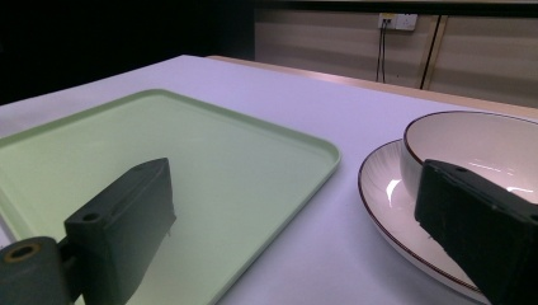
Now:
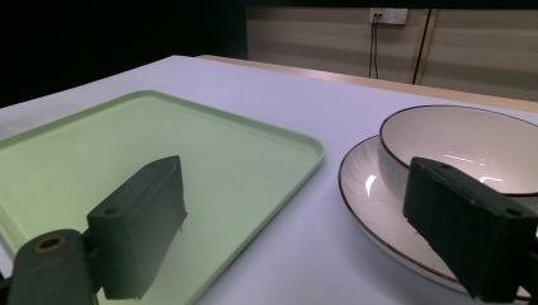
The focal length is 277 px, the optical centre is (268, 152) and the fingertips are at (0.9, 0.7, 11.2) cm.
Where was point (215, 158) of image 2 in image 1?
[225, 159]
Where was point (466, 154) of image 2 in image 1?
[494, 163]
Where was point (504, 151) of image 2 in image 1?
[536, 161]
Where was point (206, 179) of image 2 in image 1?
[215, 181]
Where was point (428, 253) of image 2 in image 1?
[446, 260]
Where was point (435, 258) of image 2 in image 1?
[453, 265]
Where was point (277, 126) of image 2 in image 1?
[290, 128]
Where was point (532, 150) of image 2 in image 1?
out of view
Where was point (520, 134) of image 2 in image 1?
out of view
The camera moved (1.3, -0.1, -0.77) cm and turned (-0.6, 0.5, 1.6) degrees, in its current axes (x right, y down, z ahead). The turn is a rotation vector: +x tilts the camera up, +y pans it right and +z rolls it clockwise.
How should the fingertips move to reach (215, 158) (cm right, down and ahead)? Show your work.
In image 1: (225, 159)
Lens distortion: small
Without the rotation = (225, 159) rotated by (0.6, -0.5, -1.6) degrees = (223, 157)
Disparity in x = 223 - 215 = 8 px, too small to triangulate
Depth ≈ 31.8 cm
Right of the camera = (x - centre x) × depth / focal length = (215 - 268) × 31.8 / 277 = -6.1 cm
Down from the camera = (y - centre y) × depth / focal length = (158 - 152) × 31.8 / 277 = 0.7 cm
Offset = (right, down, depth) - fingertips = (-6.1, 0.7, 31.8) - (0.9, 0.7, 11.2) = (-7.0, 0.0, 20.6) cm
Would the fingertips close on that exact spot? no
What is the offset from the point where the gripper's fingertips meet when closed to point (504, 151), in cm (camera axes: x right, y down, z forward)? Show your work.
In image 1: (536, 161)
Lens distortion: small
Without the rotation = (536, 161) rotated by (0.6, -0.5, -1.6) degrees = (531, 151)
Disparity in x = 531 - 504 = 27 px
Pixels from centre = 531 - 268 = 263 px
Depth = (focal length × move right - pixels from centre × move ahead) / disparity = (277 × 1.3 - 263 × (-0.77)) / 27 = (360.1 - (-202.51)) / 27 = 562.61 / 27 = 20.8 cm
Right of the camera ≈ 17.9 cm
Down from the camera ≈ 0.0 cm
Offset = (right, down, depth) - fingertips = (17.9, 0.0, 20.8) - (0.9, 0.7, 11.2) = (17.0, -0.7, 9.6) cm
Would the fingertips close on that exact spot? no
